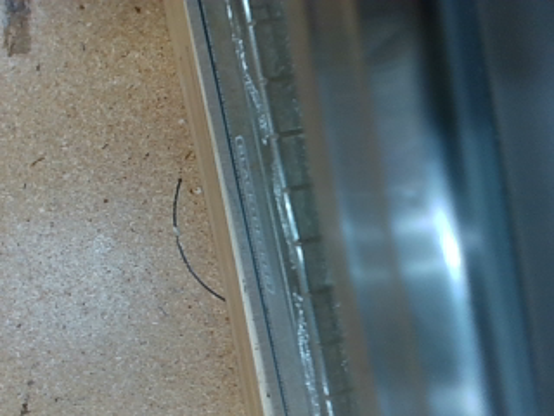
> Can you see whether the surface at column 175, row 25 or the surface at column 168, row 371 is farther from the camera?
surface at column 168, row 371
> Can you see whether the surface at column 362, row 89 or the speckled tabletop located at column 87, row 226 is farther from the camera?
speckled tabletop located at column 87, row 226
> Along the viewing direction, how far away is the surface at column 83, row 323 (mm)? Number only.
286
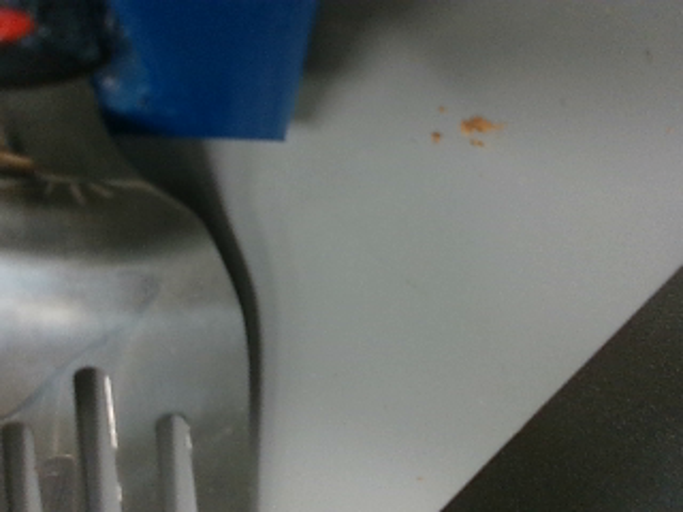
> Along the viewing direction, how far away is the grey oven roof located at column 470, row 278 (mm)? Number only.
101
